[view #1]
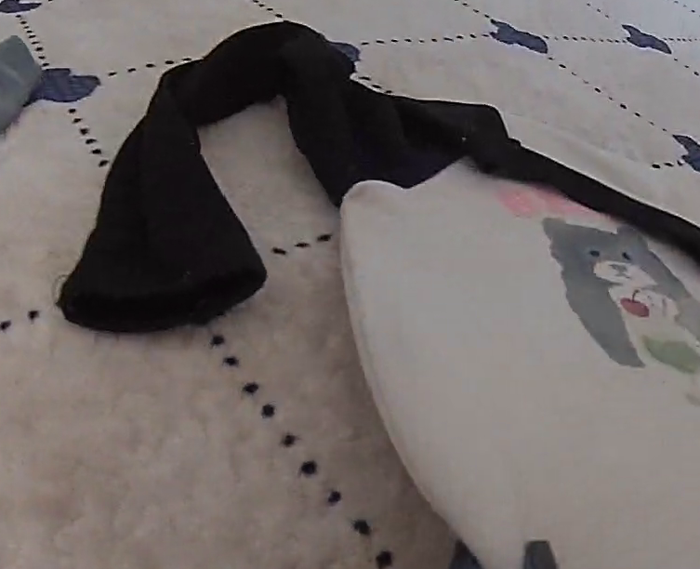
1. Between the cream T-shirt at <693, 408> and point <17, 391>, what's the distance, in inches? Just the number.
10.4
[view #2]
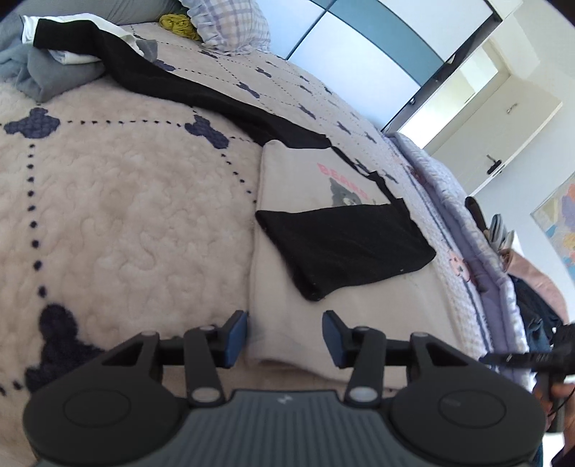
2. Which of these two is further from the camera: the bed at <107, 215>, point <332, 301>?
point <332, 301>
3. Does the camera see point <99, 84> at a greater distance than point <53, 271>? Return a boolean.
true
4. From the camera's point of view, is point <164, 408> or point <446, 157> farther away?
point <446, 157>
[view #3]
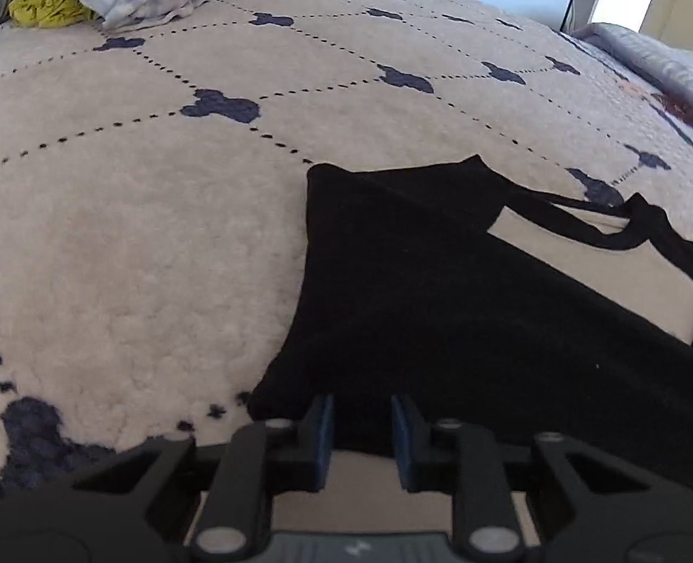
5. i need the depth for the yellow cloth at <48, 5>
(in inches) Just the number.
17.2
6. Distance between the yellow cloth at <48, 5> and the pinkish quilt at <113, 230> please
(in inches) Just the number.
19.4
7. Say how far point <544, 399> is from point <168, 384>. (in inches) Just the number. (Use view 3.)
5.5
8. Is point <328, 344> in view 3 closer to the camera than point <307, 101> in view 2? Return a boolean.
true
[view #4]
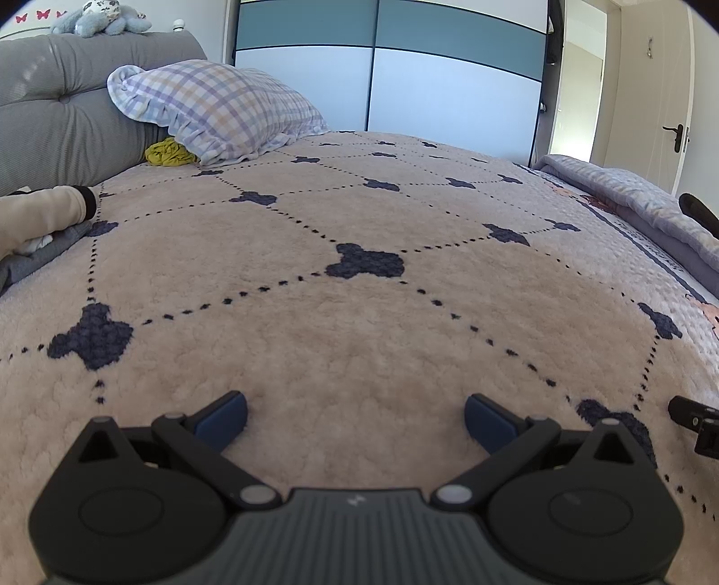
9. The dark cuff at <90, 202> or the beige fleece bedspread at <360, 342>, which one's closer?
beige fleece bedspread
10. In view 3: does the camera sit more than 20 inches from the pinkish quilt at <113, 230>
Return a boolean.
false
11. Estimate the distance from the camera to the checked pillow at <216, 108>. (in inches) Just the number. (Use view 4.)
21.4
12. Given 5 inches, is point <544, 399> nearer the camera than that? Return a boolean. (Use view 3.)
false
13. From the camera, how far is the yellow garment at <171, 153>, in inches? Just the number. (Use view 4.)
22.8
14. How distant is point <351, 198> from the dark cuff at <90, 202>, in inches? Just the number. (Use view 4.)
12.7
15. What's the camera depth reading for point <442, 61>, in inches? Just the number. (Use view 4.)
48.0
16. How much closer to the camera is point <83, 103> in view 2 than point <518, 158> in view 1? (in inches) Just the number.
7.8
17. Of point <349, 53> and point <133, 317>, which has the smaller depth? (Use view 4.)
point <133, 317>
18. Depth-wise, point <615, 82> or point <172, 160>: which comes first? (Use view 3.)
point <172, 160>
